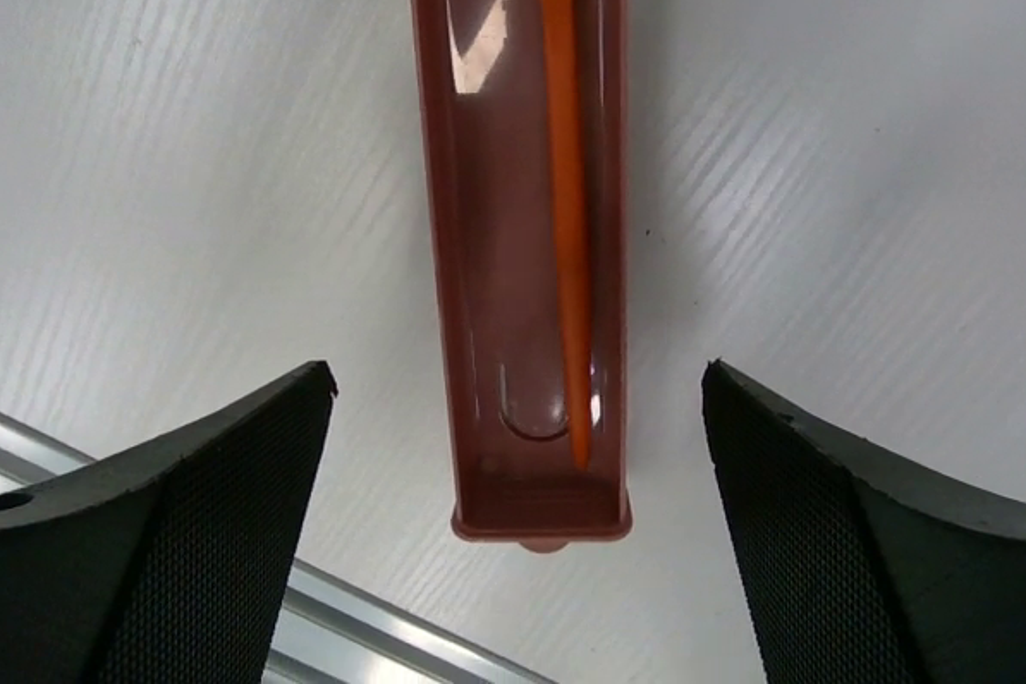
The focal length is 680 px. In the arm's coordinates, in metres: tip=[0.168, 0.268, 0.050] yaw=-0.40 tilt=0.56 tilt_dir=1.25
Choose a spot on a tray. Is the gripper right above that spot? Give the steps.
Tray: at (470, 239)
Where the gripper would land: (520, 308)
Offset right in the image ~ -0.014 m
Offset up in the image ~ 0.019 m
Image right, in the arm's axes = (cos(yaw), sin(yaw)) = (cos(-0.40), sin(-0.40)) = (0.921, -0.389)
Image up, in the arm's axes = (-sin(yaw), cos(yaw)) = (0.389, 0.921)
Move = offset right * image right + offset up * image up = -0.014 * (0.921, -0.389) + 0.019 * (0.389, 0.921) = (-0.006, 0.023) m
Target = tip + move = (0.168, 0.268) + (-0.006, 0.023) = (0.162, 0.291) m
Length of the move = sqrt((-0.006)**2 + 0.023**2) = 0.024 m
Lined up (within 0.02 m)? 0.024 >= 0.02, so no
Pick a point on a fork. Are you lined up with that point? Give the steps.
Fork: at (564, 117)
Where the gripper would land: (520, 308)
Offset right in the image ~ 0.010 m
Offset up in the image ~ 0.052 m
Image right, in the arm's axes = (cos(yaw), sin(yaw)) = (cos(-0.40), sin(-0.40)) = (0.921, -0.389)
Image up, in the arm's axes = (-sin(yaw), cos(yaw)) = (0.389, 0.921)
Move = offset right * image right + offset up * image up = 0.010 * (0.921, -0.389) + 0.052 * (0.389, 0.921) = (0.029, 0.044) m
Target = tip + move = (0.168, 0.268) + (0.029, 0.044) = (0.197, 0.312) m
Length of the move = sqrt(0.029**2 + 0.044**2) = 0.053 m
Lined up (within 0.02 m)? 0.053 >= 0.02, so no
